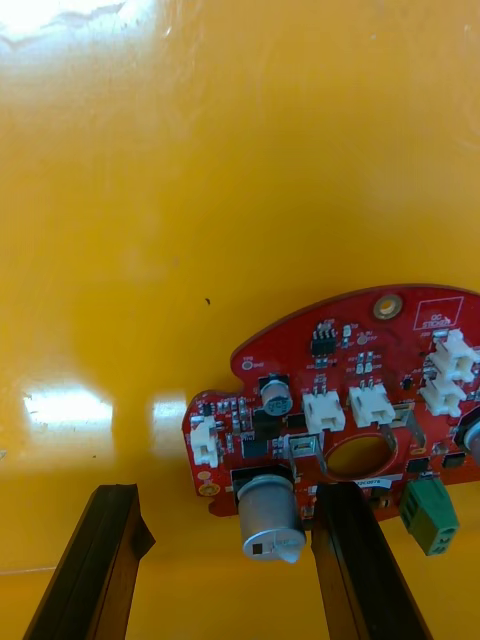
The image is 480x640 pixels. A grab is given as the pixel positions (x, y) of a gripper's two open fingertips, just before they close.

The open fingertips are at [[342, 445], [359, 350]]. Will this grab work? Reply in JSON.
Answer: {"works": true}

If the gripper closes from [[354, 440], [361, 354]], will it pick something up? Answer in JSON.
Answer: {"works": true}

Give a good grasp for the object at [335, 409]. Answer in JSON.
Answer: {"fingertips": [[336, 443], [354, 354]]}

